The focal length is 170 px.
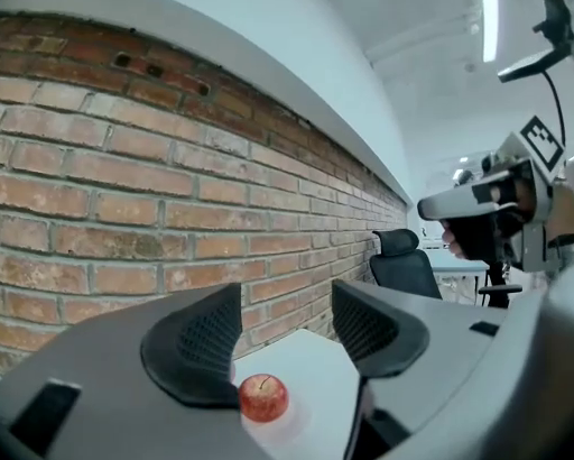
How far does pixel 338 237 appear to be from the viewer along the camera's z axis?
0.670 metres

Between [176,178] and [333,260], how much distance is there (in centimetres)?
57.6

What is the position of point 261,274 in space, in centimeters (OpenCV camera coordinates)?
(-6.0, 10.7, 40.4)

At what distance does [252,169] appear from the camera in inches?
15.14

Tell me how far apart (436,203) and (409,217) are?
301.2 cm

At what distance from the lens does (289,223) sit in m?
0.473

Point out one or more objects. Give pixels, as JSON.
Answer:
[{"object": "white table", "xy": [323, 368]}]

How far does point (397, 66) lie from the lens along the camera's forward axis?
1351 mm

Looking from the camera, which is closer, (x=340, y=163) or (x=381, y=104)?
(x=340, y=163)

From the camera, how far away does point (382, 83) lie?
1609 mm

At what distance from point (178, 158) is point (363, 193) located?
0.918 m

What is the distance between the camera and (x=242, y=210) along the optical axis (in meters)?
0.368

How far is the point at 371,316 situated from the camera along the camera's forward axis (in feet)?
0.212

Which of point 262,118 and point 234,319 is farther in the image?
point 262,118

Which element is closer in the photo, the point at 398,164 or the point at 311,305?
the point at 311,305

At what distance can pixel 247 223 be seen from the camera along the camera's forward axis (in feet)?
1.235

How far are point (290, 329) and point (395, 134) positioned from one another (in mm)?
1941

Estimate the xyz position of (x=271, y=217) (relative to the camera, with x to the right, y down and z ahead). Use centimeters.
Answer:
(-3.9, -3.2, 42.7)
